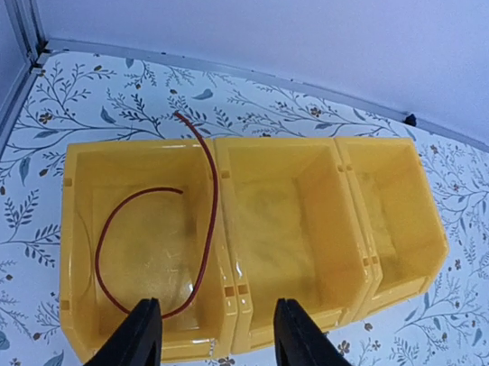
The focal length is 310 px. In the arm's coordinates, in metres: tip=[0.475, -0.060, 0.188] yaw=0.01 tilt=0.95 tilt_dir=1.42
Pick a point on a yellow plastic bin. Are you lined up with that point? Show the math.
Yellow plastic bin: at (397, 213)
Spot straight below the gripper: (174, 308)
Error right in the image ≈ 0.257 m
Error up in the image ≈ 0.092 m
Image right, in the arm's axes = (cos(yaw), sin(yaw)) = (cos(0.01), sin(0.01)) = (1.000, 0.010)
Image up, in the arm's axes = (-sin(yaw), cos(yaw)) = (-0.010, 1.000)
Move = error right * image right + error up * image up = 0.257 * (1.000, 0.010) + 0.092 * (-0.010, 1.000) = (0.256, 0.095) m
New position = tip + move = (0.475, -0.060) + (0.256, 0.095) = (0.731, 0.035) m
Distance to move = sqrt(0.256^2 + 0.095^2) = 0.273 m
Lined up (within 0.02 m)? 0.273 >= 0.02, so no
